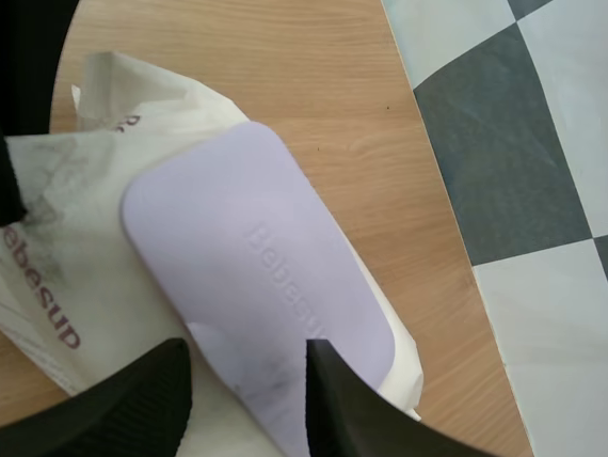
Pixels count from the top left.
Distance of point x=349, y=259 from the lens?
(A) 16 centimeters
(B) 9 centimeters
(A) 16 centimeters
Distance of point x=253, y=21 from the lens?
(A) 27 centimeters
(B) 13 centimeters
(A) 27 centimeters
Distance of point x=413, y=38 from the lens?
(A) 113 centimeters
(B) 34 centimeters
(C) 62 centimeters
(B) 34 centimeters
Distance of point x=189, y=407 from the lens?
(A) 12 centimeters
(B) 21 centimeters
(A) 12 centimeters
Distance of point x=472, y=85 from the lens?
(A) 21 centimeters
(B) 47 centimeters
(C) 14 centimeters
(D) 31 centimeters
(D) 31 centimeters
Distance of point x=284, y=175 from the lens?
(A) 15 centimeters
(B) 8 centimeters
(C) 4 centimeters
(A) 15 centimeters
